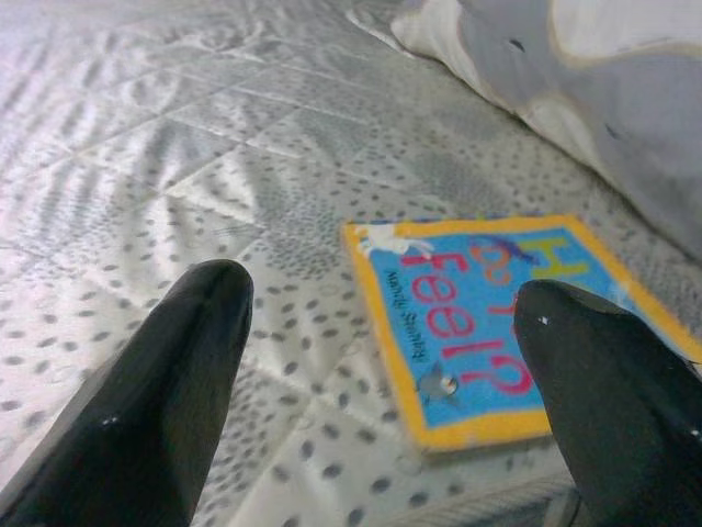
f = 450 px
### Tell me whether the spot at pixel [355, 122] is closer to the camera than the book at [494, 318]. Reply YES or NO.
NO

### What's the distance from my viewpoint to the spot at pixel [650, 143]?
33.0 centimetres

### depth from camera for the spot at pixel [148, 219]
32.7 centimetres

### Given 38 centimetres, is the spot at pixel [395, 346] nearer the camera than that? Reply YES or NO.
YES

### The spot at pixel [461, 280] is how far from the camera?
29.3 centimetres

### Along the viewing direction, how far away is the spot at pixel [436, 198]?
37.4 centimetres

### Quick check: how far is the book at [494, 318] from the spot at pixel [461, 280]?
3.5 centimetres

